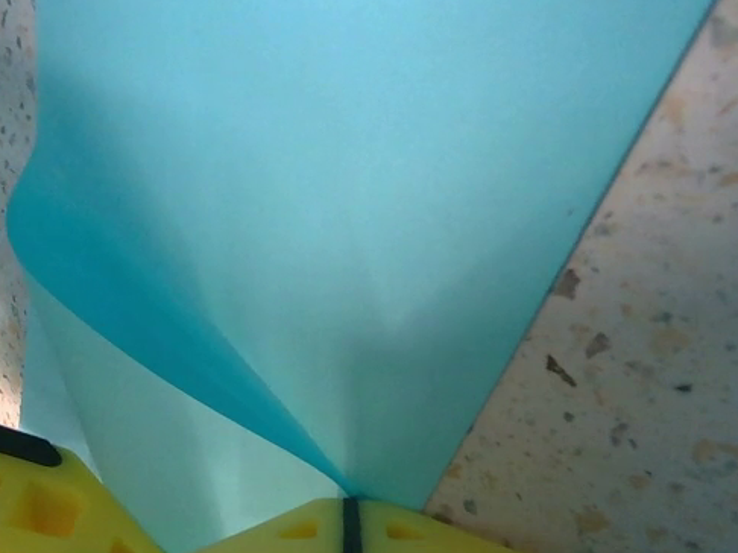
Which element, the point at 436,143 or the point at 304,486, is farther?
the point at 304,486

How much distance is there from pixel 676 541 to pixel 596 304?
0.092ft

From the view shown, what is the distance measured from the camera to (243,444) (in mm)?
101

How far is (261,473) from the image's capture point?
0.331 feet

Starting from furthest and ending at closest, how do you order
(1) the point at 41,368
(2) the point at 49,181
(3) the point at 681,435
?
1. (1) the point at 41,368
2. (2) the point at 49,181
3. (3) the point at 681,435

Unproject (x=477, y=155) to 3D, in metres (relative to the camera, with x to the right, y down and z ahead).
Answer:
(0.012, -0.013, 0.065)

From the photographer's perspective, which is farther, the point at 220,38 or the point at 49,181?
the point at 49,181

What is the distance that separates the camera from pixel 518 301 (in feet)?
0.219

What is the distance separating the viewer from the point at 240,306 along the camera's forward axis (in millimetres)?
92

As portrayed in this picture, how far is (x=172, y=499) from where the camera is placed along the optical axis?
4.75 inches

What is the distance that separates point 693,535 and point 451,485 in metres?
0.029

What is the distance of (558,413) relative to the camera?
2.68 inches

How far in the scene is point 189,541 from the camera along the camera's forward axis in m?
0.121

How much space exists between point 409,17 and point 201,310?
0.057m

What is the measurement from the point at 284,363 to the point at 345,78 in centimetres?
4.3

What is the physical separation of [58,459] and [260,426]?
0.135 ft

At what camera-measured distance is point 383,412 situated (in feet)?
0.271

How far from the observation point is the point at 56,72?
0.102 meters

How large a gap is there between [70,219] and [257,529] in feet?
0.236

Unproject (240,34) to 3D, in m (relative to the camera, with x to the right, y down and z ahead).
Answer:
(-0.017, -0.031, 0.078)

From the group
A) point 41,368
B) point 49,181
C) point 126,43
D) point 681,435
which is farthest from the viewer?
point 41,368

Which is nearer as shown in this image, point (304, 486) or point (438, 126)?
point (438, 126)

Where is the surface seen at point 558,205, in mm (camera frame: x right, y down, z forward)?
(19, -7, 62)
